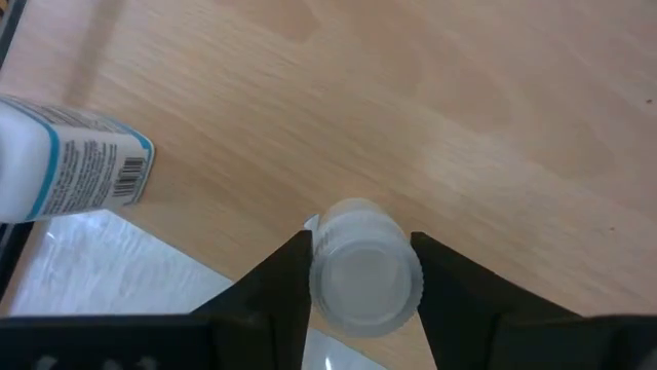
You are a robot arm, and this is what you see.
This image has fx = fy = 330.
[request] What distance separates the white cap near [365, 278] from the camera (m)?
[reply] 0.089 m
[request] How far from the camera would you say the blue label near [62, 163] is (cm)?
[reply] 11.5 cm
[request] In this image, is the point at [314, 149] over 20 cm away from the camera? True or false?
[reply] false
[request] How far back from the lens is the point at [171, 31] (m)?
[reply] 0.168 m
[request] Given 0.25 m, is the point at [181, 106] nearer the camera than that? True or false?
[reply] true
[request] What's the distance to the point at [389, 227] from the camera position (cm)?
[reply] 10.3 cm
